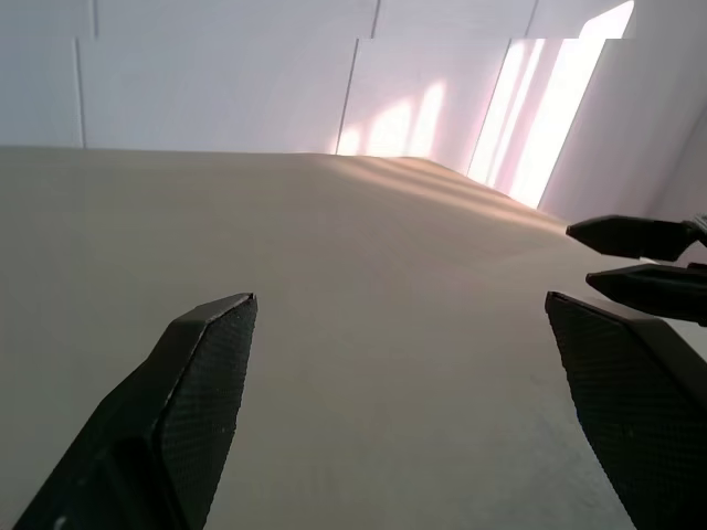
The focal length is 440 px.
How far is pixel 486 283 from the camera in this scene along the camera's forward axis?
425mm

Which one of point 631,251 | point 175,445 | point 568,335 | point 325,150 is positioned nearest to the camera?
point 175,445

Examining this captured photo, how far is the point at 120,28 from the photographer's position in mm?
486

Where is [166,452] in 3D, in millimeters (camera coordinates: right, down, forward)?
(-27, 26, 60)

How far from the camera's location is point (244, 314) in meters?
0.096

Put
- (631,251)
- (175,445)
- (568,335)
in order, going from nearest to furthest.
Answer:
(175,445), (568,335), (631,251)

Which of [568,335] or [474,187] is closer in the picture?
[568,335]

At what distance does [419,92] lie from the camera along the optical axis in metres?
0.803

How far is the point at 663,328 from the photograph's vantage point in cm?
7.5

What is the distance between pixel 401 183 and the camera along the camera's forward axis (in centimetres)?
73.0

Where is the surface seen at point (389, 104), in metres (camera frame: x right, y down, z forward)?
(0.061, -0.296, 0.780)

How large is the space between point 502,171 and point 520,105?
5.65 inches

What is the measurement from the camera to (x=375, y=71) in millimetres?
735

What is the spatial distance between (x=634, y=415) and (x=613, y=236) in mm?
260

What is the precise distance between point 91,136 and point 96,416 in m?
0.573

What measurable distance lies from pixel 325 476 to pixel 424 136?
764 mm

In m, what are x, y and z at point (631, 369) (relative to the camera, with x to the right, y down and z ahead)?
(0.047, 0.017, 0.074)

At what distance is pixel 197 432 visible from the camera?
7.0 cm

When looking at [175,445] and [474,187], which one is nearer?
[175,445]

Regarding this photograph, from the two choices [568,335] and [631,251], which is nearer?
[568,335]

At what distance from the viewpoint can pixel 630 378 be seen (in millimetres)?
74

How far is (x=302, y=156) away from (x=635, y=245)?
0.567 m

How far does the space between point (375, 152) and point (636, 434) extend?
2.558ft
